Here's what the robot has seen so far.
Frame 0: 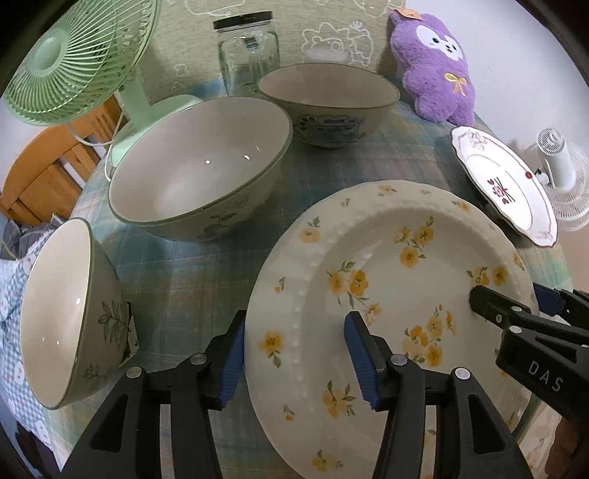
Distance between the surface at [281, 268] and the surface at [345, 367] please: About 0.064 m.
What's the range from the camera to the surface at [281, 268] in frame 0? About 0.115 m.
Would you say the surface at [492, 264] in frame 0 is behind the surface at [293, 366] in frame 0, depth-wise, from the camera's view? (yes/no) Yes.
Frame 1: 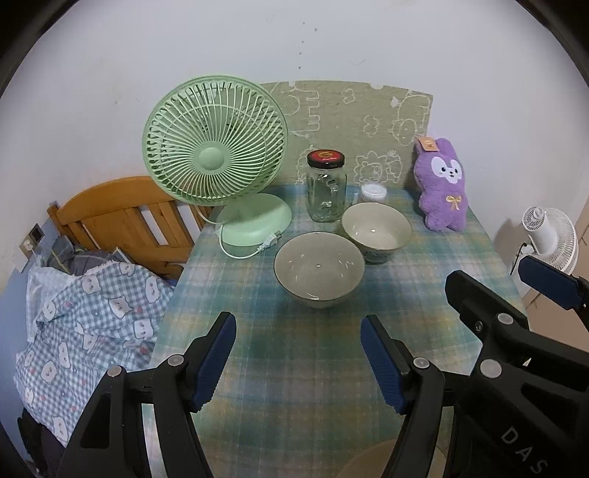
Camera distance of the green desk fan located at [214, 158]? About 0.259 m.
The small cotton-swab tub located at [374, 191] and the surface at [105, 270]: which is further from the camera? The surface at [105, 270].
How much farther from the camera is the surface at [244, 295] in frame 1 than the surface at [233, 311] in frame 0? 0.221 m.
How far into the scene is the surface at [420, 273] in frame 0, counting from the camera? About 0.136 m.
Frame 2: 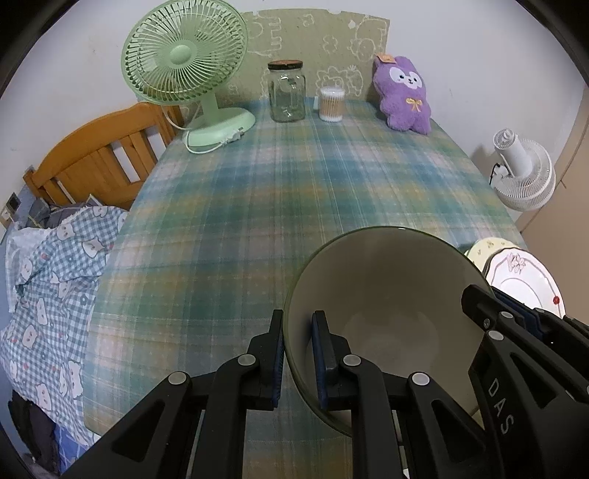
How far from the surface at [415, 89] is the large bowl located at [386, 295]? About 0.502 m.
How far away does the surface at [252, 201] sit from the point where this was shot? About 0.297 m.
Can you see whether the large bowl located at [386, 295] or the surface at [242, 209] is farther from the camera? The surface at [242, 209].
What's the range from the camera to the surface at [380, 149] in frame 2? About 0.370 m.
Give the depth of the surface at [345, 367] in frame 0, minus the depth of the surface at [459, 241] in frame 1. -0.299 m.
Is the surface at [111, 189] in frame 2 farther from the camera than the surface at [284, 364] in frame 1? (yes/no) Yes.
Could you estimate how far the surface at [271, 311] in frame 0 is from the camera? About 0.106 m.
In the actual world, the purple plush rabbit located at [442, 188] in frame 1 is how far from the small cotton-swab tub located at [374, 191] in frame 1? About 0.160 m.
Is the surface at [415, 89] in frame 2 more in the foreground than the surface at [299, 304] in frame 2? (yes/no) No.
